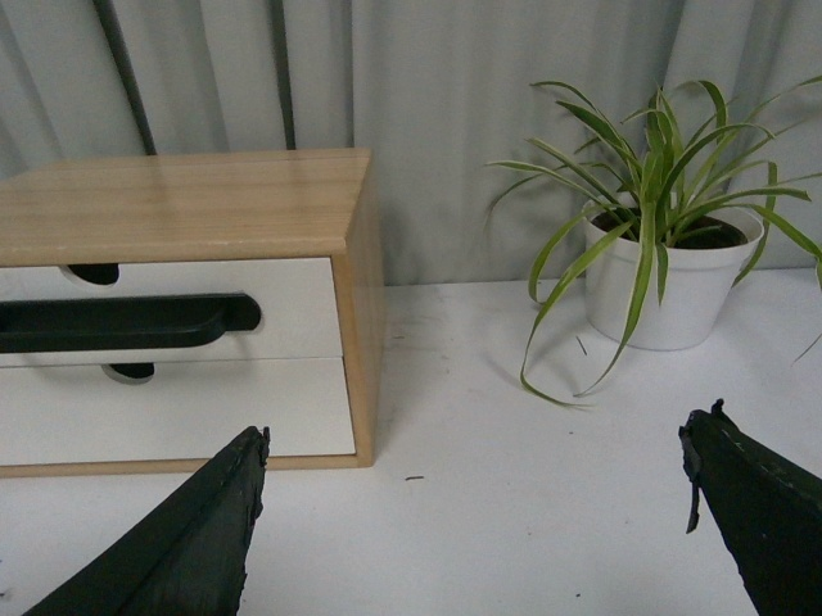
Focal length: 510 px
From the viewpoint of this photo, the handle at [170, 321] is 0.330 m away.
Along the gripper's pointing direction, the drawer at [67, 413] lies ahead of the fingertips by 0.232 m.
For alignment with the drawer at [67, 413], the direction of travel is left.
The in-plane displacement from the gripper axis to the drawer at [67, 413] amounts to 0.282 m to the left and 0.200 m down.
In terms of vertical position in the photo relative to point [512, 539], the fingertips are further up.
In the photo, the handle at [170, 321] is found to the left of the gripper.
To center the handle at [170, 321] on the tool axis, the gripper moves 0.165 m to the left and 0.100 m down.
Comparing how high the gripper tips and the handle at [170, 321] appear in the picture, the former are lower.
